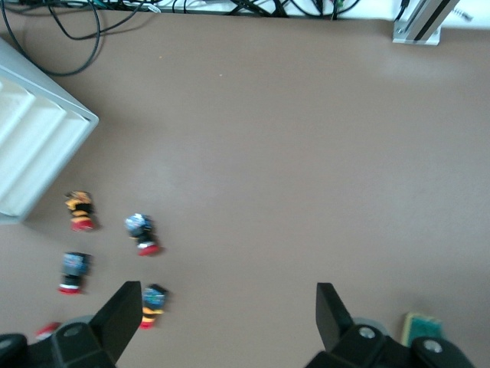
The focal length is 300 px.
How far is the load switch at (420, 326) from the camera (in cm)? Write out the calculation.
Actual size ≈ 6.0 cm
Edge pixels: (402, 331), (439, 321)
Size in the image = √((439 - 402)² + (331 - 321)²) = 38 px
Depth = focal length · actual size / size in the image = 300 · 6.0 / 38 = 47.4 cm
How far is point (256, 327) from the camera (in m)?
0.545
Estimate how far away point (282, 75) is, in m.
0.579
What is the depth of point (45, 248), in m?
0.620
